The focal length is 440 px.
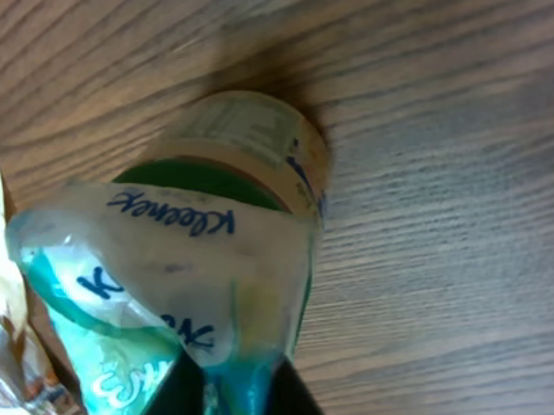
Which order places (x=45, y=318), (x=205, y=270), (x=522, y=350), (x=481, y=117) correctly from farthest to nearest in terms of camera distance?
(x=45, y=318)
(x=522, y=350)
(x=481, y=117)
(x=205, y=270)

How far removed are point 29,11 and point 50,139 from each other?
0.178 feet

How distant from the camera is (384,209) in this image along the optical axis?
18.0cm

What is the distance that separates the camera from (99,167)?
0.196 meters

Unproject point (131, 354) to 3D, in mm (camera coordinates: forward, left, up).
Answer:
(83, 28, -28)

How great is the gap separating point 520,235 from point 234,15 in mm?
134

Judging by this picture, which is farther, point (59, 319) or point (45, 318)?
point (45, 318)

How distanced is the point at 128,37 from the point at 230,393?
0.453ft

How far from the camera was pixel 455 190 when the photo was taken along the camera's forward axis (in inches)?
6.67

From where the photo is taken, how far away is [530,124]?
152 mm

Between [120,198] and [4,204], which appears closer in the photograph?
[120,198]

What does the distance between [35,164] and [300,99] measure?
132 mm

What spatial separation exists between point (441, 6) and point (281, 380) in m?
0.122

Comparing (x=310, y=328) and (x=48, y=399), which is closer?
(x=310, y=328)

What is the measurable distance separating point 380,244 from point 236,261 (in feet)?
0.412

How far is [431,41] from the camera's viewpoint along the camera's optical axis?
14.4 centimetres

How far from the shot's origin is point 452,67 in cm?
14.7

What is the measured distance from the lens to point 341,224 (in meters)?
0.187

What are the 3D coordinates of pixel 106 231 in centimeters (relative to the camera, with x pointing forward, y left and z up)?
(7.4, 3.0, -0.4)

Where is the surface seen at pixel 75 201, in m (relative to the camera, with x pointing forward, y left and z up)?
(0.081, 0.038, 0.001)

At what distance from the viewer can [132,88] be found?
0.172 metres

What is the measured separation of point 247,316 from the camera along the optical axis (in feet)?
0.235

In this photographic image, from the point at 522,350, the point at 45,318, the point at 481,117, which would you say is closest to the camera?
the point at 481,117
